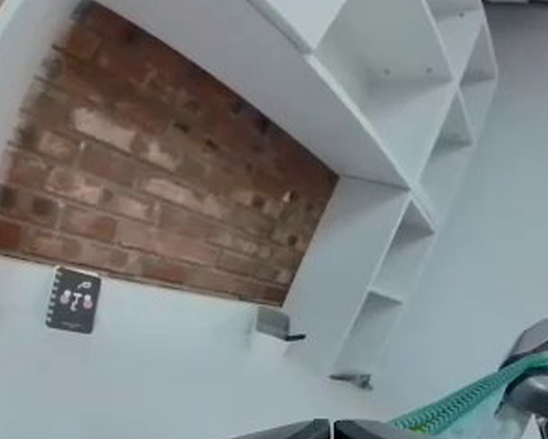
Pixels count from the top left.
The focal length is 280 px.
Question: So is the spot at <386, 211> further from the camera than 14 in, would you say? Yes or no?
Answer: Yes

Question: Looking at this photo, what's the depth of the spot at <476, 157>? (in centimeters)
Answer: 87.7 cm

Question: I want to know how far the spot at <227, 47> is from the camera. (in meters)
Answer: 0.418 m

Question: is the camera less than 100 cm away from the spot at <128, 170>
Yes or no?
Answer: Yes

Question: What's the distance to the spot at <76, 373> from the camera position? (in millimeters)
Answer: 319 mm

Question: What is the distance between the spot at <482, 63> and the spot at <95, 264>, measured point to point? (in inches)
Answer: 50.4 in

